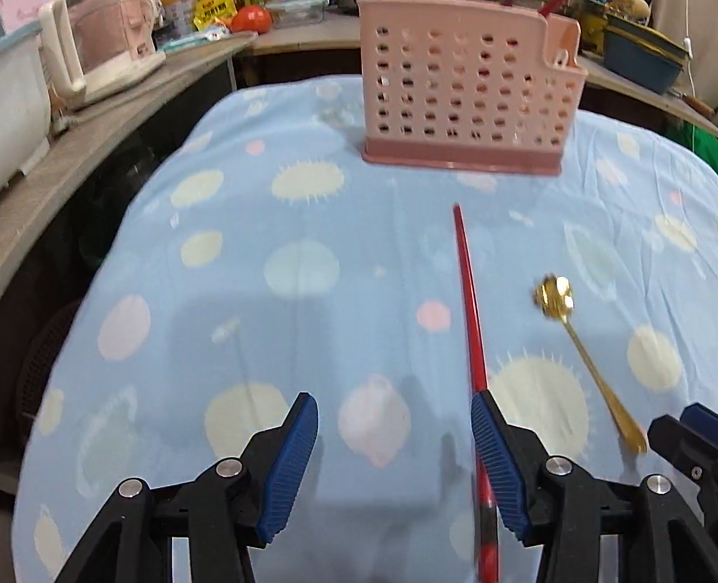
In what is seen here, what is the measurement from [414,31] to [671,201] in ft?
1.006

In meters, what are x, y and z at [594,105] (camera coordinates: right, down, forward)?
(0.533, -0.446, 0.612)

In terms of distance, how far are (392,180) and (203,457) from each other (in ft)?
0.781

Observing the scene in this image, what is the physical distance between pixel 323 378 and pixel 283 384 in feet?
0.069

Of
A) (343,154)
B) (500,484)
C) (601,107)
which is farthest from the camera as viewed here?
(601,107)

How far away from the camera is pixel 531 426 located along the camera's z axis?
151 mm

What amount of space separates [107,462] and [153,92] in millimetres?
423

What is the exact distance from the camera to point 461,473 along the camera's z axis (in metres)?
0.141

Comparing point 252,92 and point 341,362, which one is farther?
point 252,92

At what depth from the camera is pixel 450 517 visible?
5.08 inches

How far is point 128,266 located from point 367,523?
0.805 ft

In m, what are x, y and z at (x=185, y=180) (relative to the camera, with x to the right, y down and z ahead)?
(-0.169, -0.107, 0.304)

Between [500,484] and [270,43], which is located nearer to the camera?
[500,484]

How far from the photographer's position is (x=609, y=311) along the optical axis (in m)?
0.188

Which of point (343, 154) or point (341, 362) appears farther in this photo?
point (343, 154)

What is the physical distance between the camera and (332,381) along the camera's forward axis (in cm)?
17.6

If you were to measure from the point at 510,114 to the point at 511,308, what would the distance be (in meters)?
0.163

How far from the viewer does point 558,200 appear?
10.10 inches

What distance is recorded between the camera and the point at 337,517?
0.436 ft

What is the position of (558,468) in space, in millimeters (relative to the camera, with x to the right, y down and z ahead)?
(46, 42, 67)

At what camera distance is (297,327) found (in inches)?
7.75

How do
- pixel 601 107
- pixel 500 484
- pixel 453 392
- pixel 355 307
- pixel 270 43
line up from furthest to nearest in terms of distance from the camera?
pixel 601 107 → pixel 270 43 → pixel 355 307 → pixel 453 392 → pixel 500 484

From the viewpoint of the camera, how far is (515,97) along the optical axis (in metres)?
0.230
